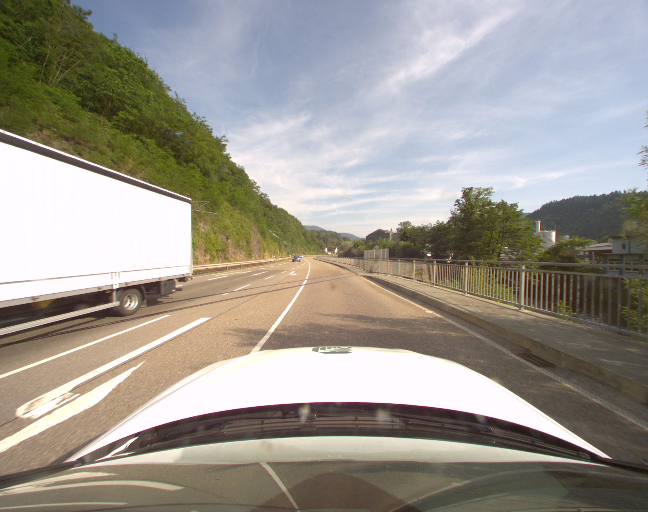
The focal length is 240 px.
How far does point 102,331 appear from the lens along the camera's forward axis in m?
5.44

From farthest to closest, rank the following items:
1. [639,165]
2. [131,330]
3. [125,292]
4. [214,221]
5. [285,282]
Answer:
[214,221]
[285,282]
[125,292]
[131,330]
[639,165]

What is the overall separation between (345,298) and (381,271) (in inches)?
432

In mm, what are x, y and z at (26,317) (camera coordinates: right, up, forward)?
(-5824, -1201, 4668)

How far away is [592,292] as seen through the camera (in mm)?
4411

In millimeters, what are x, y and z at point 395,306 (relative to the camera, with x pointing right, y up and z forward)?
(2041, -1546, 7340)

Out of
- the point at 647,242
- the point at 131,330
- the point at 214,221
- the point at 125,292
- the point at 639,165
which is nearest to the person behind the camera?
the point at 647,242

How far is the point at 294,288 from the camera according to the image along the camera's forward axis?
11648 mm

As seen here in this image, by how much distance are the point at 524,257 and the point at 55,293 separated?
176ft

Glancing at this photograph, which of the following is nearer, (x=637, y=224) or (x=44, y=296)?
(x=637, y=224)

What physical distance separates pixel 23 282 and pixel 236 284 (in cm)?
949

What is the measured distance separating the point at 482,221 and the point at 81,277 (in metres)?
55.0

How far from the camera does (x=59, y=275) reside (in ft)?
15.3

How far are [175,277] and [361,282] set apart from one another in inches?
361

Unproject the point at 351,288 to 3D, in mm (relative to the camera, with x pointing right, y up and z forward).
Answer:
(1080, -1586, 11459)

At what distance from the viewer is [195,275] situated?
934cm

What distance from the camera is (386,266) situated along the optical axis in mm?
18080

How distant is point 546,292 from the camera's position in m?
5.22

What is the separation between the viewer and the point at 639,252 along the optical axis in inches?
143

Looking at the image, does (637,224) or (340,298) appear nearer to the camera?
(637,224)

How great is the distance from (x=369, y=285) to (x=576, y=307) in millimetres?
8307

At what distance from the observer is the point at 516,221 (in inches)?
1746

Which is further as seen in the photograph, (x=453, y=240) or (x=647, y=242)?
(x=453, y=240)
